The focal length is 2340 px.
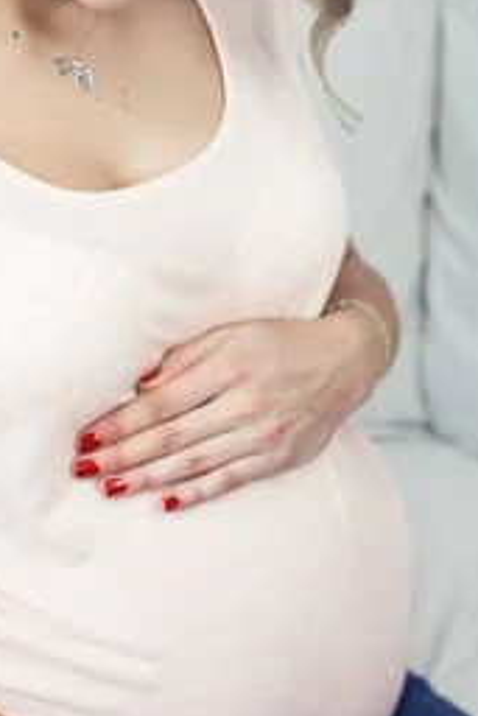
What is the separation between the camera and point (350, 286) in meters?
1.52

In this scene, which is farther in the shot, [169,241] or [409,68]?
[409,68]

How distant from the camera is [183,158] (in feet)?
4.34

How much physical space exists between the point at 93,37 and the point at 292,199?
15 centimetres

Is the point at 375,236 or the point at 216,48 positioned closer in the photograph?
the point at 216,48

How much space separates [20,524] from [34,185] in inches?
7.1

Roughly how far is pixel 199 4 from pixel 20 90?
187mm

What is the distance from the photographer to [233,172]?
133 centimetres

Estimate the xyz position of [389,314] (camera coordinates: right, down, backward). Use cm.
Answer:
(10, -3, -153)

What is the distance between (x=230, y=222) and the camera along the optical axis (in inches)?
51.7

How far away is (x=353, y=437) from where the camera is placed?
1414 mm

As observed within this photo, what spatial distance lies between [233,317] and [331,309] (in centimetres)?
16

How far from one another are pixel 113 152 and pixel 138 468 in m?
0.18

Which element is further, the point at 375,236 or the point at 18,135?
the point at 375,236

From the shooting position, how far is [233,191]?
1.32 m

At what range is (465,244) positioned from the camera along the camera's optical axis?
1949mm

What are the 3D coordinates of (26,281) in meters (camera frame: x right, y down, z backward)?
(-0.11, -0.04, -1.21)

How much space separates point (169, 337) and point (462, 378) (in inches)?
27.8

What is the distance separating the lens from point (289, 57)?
4.80 feet

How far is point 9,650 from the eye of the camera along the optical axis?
127cm

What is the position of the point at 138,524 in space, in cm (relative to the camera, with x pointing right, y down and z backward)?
(-5, 9, -126)
